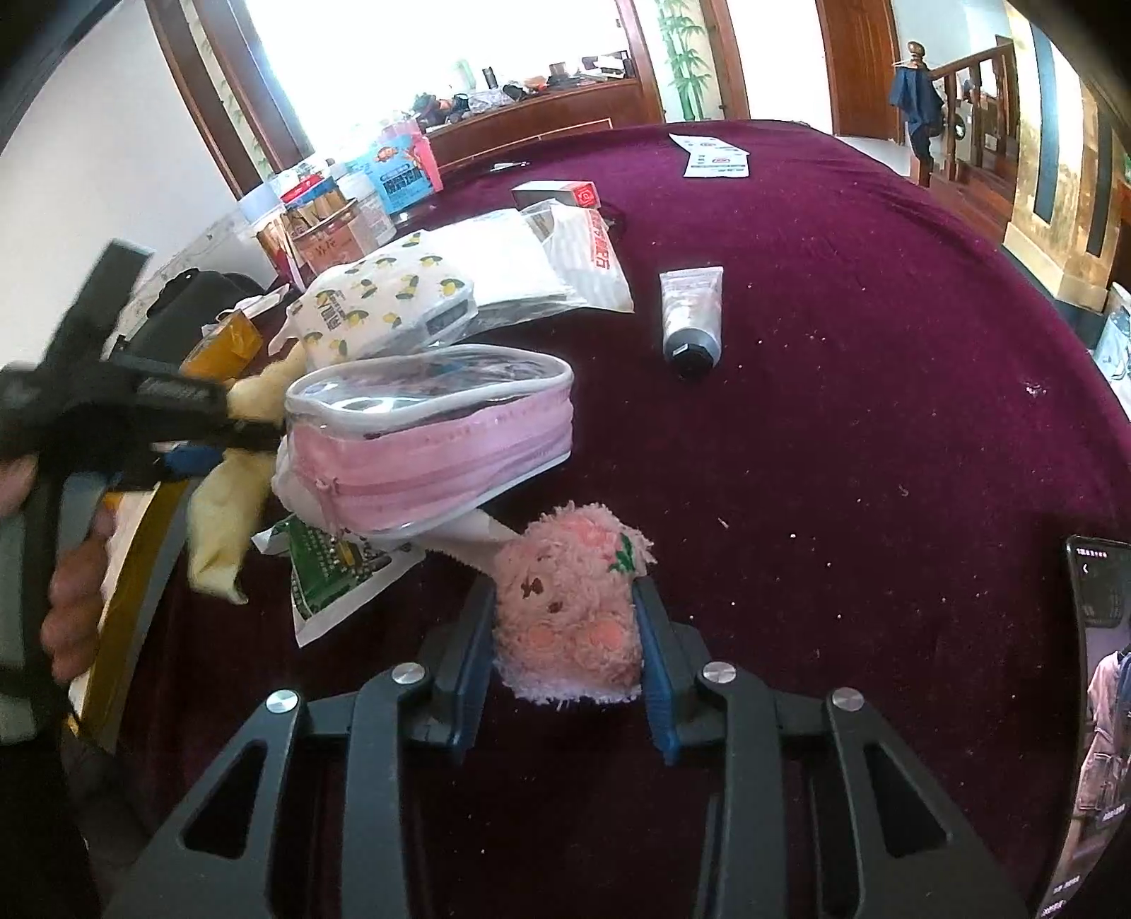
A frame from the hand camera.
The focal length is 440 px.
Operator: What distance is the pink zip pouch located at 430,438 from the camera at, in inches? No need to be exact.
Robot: About 4 in
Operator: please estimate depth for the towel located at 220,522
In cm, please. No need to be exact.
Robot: About 16 cm
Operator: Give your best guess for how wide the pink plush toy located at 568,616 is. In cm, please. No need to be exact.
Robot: About 3 cm
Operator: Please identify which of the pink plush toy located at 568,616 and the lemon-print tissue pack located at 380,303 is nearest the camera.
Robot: The pink plush toy
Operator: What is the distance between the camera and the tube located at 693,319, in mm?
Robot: About 175 mm
